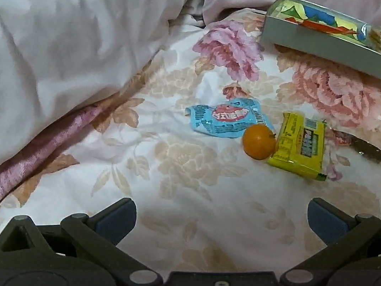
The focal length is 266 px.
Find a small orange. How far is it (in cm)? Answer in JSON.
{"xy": [258, 141], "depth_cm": 25.8}
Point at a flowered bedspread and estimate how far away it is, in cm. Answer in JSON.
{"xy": [184, 176], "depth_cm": 23.1}
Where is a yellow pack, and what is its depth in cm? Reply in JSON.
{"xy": [301, 145], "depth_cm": 27.2}
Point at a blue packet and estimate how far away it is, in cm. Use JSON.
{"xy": [224, 119], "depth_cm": 29.3}
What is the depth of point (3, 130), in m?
0.155
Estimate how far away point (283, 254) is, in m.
0.190
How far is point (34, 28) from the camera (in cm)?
16.1
